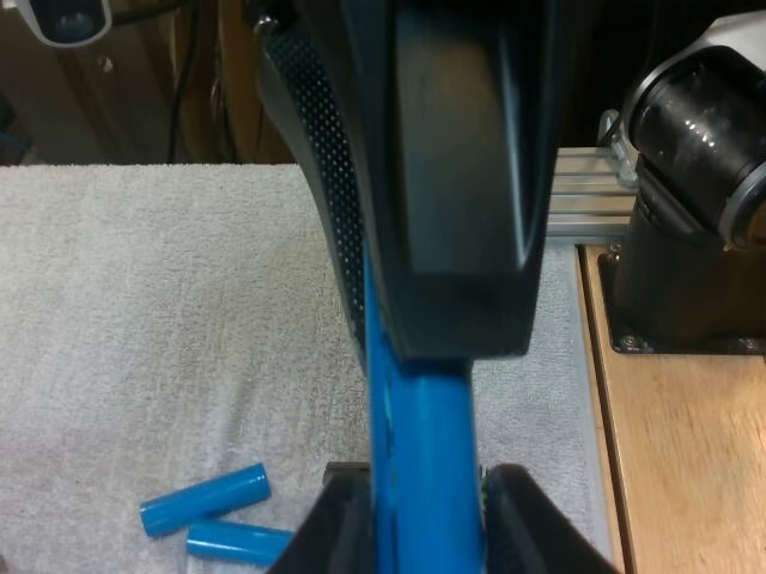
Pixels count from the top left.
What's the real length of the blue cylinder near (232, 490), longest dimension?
approximately 6.4 centimeters

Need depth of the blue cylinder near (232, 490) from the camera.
approximately 38.0 centimeters

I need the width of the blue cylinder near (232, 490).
approximately 1.8 centimeters

